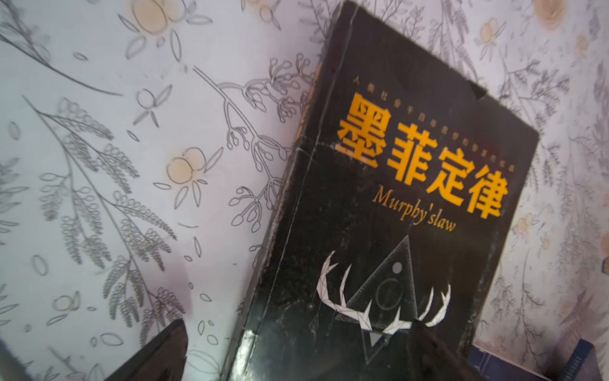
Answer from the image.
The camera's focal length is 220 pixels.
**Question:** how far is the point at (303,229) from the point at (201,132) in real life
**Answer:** ~6.1 cm

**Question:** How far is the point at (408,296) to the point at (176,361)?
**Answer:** ~11.8 cm

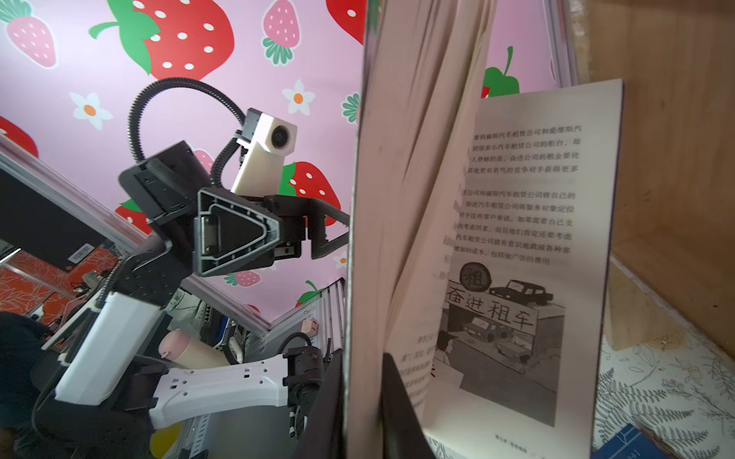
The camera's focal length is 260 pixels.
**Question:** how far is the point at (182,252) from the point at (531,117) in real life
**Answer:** ~33.8 cm

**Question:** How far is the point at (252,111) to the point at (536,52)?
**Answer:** ~62.5 cm

